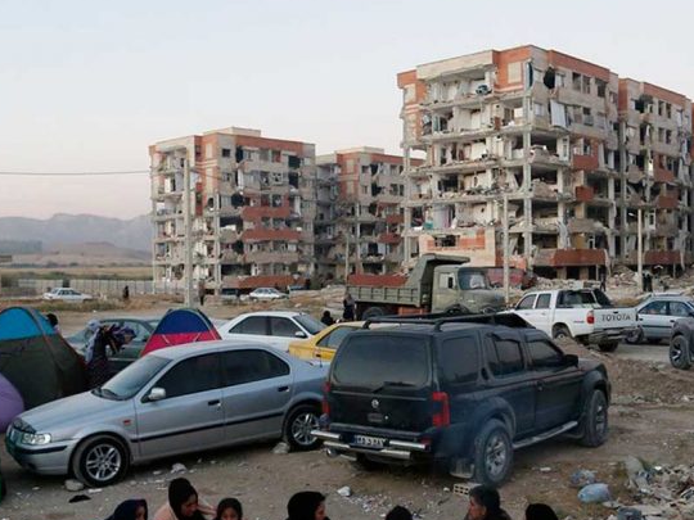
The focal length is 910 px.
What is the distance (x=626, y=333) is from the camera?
24.8 meters

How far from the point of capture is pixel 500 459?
397 inches

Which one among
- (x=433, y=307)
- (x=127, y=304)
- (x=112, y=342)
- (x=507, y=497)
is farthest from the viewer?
(x=127, y=304)

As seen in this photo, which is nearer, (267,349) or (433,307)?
(267,349)

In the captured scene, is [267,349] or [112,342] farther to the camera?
[112,342]

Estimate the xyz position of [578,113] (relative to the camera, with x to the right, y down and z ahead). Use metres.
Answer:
(16.94, -10.59, 66.60)

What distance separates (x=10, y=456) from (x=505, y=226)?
151 ft

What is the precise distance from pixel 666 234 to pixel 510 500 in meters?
71.1

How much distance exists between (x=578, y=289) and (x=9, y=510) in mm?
18296

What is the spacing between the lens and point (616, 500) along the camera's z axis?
9.70 metres

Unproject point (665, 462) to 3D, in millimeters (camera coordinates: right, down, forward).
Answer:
(3992, 2554, 11183)

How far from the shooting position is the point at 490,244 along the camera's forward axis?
206 ft

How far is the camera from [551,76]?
64.3 m

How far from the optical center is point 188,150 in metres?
76.7

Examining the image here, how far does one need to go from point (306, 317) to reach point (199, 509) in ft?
37.0

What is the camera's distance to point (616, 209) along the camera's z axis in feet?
230

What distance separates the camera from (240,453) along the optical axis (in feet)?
40.2

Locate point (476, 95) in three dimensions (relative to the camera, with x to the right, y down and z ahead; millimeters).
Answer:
(9196, -11582, 65025)

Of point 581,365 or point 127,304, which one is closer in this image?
point 581,365

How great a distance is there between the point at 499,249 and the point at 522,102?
10.2 meters

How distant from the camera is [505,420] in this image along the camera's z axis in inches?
401

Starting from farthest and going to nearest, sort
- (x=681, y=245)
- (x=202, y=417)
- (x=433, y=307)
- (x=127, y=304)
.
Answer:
(x=681, y=245)
(x=127, y=304)
(x=433, y=307)
(x=202, y=417)

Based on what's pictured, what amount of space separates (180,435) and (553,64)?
57.8 metres
